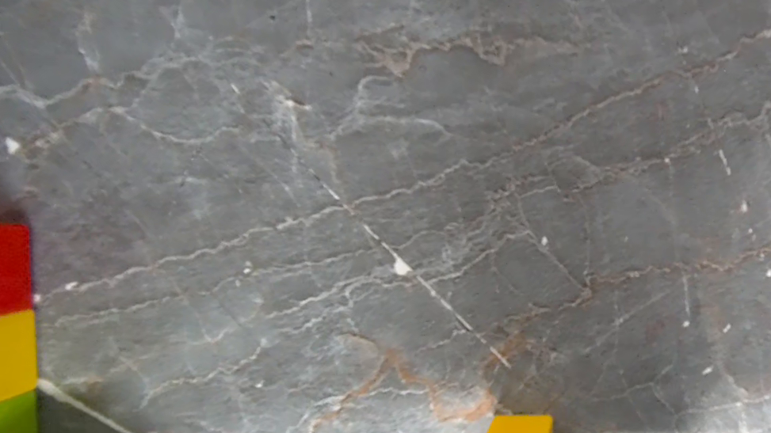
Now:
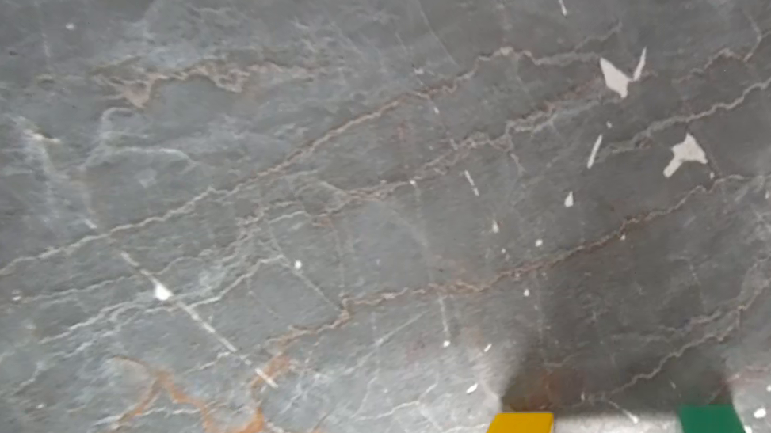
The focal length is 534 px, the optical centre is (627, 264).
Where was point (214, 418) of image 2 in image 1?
[442, 399]
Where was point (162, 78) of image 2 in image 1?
[424, 48]
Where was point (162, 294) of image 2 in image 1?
[401, 268]
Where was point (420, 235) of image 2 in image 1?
[670, 213]
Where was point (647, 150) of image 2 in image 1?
out of view
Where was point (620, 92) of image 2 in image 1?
out of view
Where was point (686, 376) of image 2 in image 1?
out of view
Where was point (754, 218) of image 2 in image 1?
out of view
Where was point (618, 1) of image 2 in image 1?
out of view
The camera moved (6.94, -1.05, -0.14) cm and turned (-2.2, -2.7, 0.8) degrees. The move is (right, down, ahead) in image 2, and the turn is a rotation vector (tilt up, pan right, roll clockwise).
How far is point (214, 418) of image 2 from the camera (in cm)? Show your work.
Same point in image 1: (442, 399)
Lens distortion: small, but non-square pixels can throw off triangulation
Depth by eye ≈ 14.2 cm
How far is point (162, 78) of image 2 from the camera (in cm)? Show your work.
Same point in image 1: (424, 48)
Lens distortion: small, but non-square pixels can throw off triangulation
Depth by eye ≈ 12.8 cm
